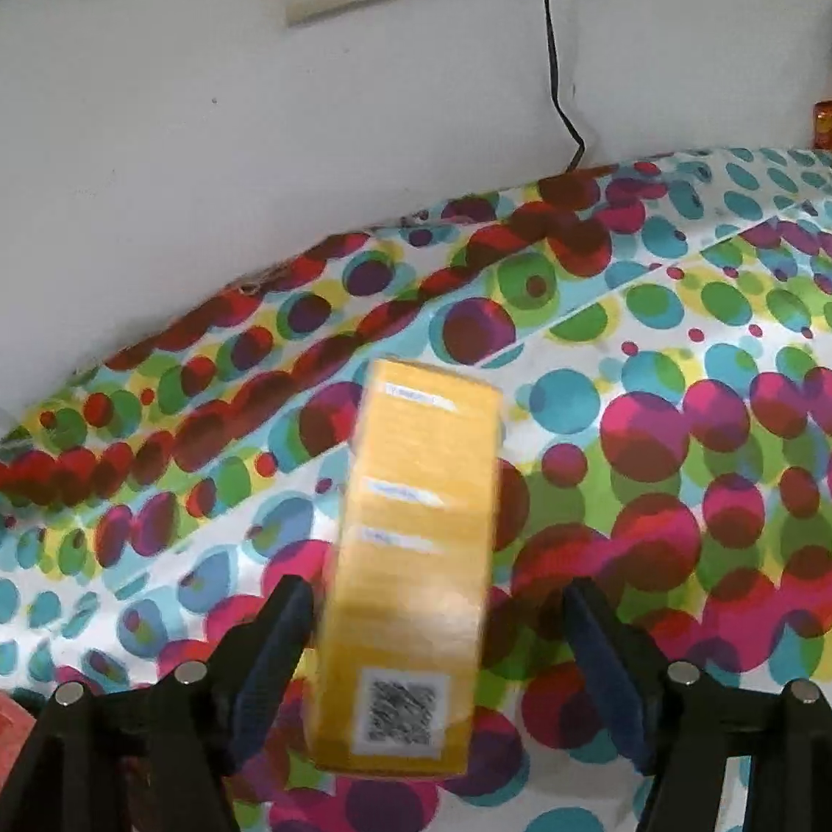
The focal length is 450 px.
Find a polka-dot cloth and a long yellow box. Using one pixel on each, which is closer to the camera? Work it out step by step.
Polka-dot cloth: pixel (708, 340), depth ≈ 14.5 cm
Long yellow box: pixel (409, 582), depth ≈ 8.4 cm
Comparison: 8.4 < 14.5
Answer: long yellow box
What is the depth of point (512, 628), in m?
0.121
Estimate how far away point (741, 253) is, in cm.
15.9
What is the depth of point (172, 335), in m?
0.184
